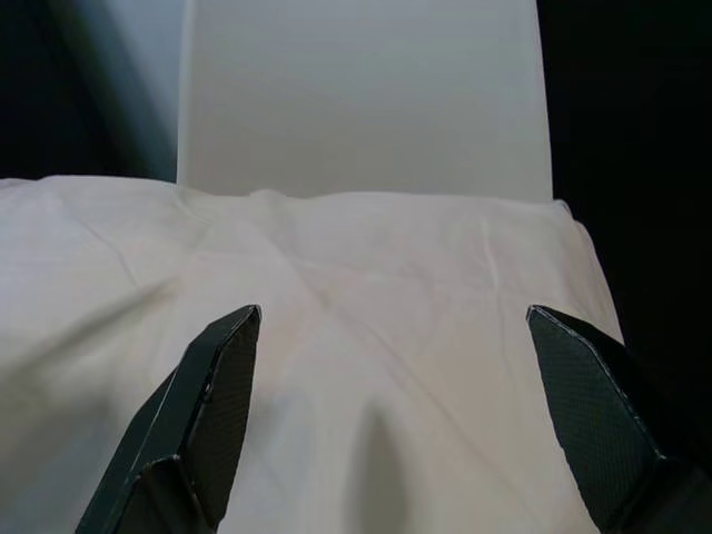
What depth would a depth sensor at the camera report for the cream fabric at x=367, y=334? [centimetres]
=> 19.7 cm
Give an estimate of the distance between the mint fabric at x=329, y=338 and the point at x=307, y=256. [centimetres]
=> no mint fabric visible
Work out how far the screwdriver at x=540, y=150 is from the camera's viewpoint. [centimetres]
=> no screwdriver in this image
